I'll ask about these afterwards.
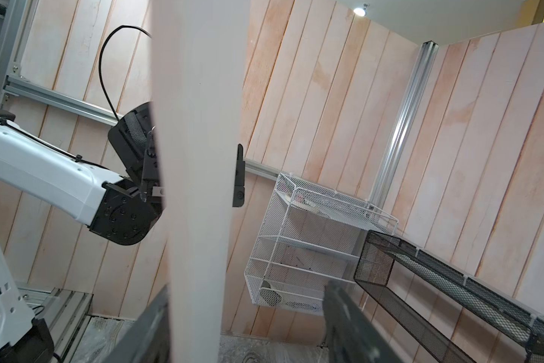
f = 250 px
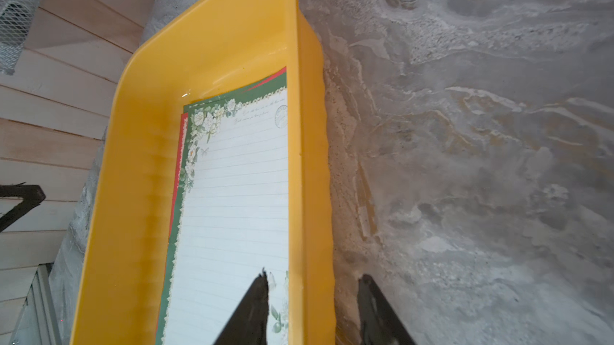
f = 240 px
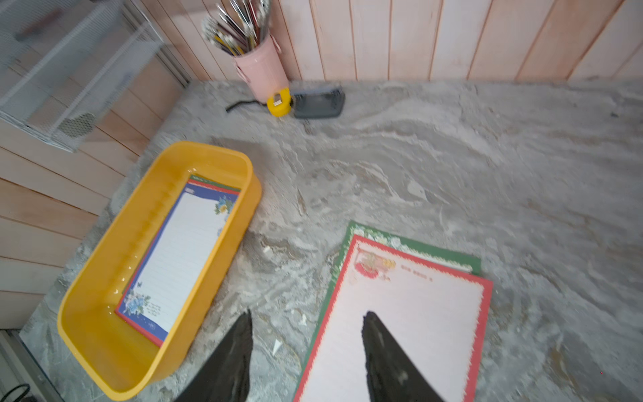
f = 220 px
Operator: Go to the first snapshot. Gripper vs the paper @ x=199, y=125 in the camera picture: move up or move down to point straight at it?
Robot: As shown by the wrist cam, the gripper reaches the paper @ x=199, y=125 in aim by moving up.
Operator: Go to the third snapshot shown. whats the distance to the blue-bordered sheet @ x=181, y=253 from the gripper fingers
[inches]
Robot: Measured at the fingertips, my distance to the blue-bordered sheet @ x=181, y=253 is 15.9 inches.
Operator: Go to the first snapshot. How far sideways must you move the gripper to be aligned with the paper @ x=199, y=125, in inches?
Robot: The lateral offset of the paper @ x=199, y=125 from the gripper fingertips is 0.4 inches left.
